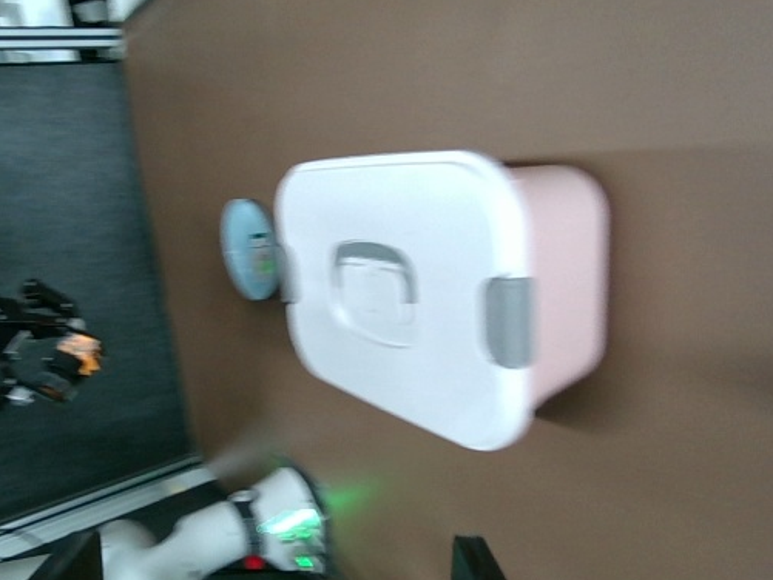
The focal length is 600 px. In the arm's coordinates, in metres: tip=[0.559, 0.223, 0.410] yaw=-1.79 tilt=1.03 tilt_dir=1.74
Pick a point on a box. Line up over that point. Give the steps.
Box: at (420, 290)
Spot straight below the gripper: right of the picture
Offset right in the picture ≈ -0.229 m
Offset up in the picture ≈ -0.060 m
Picture right, in the arm's axes = (cos(yaw), sin(yaw)) = (cos(-1.79), sin(-1.79)) = (-0.217, -0.976)
Picture up, in the arm's axes = (-sin(yaw), cos(yaw)) = (0.976, -0.217)
Move = offset right × picture right + offset up × picture up = -0.229 × (-0.217, -0.976) + (-0.060) × (0.976, -0.217) = (-0.009, 0.237) m
New position = tip + move = (0.559, 0.223) + (-0.009, 0.237) = (0.550, 0.460) m
Distance to move = √((-0.009)² + 0.237²) = 0.237 m
Lined up to begin with (within 0.02 m)? 0.237 ≥ 0.02, so no
